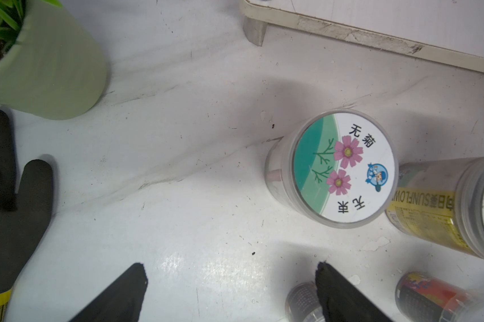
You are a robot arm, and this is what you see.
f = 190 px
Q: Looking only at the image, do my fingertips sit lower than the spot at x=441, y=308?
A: nope
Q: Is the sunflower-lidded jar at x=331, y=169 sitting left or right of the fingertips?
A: right
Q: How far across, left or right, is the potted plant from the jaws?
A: 146 mm left
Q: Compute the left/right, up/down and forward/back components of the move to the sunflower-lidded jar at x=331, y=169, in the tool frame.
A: 71 mm right, 24 mm up, 60 mm forward
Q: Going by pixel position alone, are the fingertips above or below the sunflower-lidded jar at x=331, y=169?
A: below
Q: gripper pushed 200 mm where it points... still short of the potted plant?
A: nope
